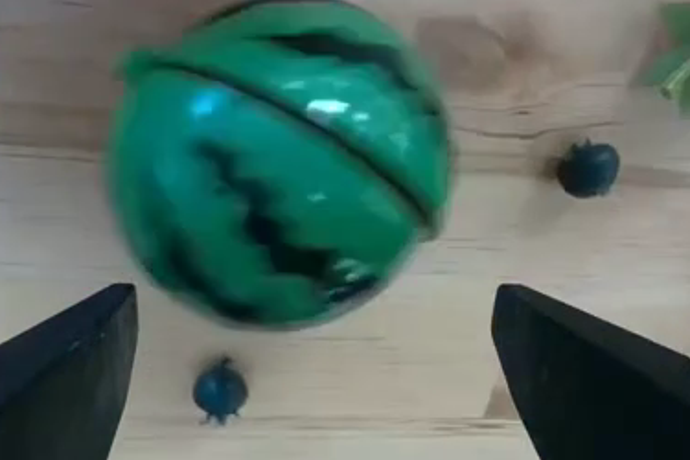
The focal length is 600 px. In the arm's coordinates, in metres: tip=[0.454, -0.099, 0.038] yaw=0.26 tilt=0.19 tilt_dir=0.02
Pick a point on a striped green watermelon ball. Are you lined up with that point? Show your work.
Striped green watermelon ball: pixel (280, 159)
Going straight down, the gripper lands at: (330, 315)
Offset right in the picture ≈ -0.009 m
Offset up in the picture ≈ 0.031 m
Picture right, in the arm's axes = (cos(yaw), sin(yaw)) = (cos(0.26), sin(0.26)) = (0.966, 0.257)
Picture up, in the arm's axes = (-sin(yaw), cos(yaw)) = (-0.257, 0.966)
Move = offset right × picture right + offset up × picture up = -0.009 × (0.966, 0.257) + 0.031 × (-0.257, 0.966) = (-0.017, 0.028) m
Goal = tip + move = (0.454, -0.099) + (-0.017, 0.028) = (0.437, -0.071) m
Distance to move = √((-0.017)² + 0.028²) = 0.033 m
Lined up (within 0.02 m)? 0.033 ≥ 0.02, so no
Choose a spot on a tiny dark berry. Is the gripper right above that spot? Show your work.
Tiny dark berry: pixel (218, 391)
Going straight down, the gripper lands at: (330, 315)
Offset right in the picture ≈ -0.018 m
Offset up in the picture ≈ -0.049 m
Picture right, in the arm's axes = (cos(yaw), sin(yaw)) = (cos(0.26), sin(0.26)) = (0.966, 0.257)
Picture up, in the arm's axes = (-sin(yaw), cos(yaw)) = (-0.257, 0.966)
Move = offset right × picture right + offset up × picture up = -0.018 × (0.966, 0.257) + (-0.049) × (-0.257, 0.966) = (-0.005, -0.052) m
Goal = tip + move = (0.454, -0.099) + (-0.005, -0.052) = (0.449, -0.151) m
Distance to move = √((-0.005)² + (-0.052)²) = 0.052 m
Lined up (within 0.02 m)? 0.052 ≥ 0.02, so no
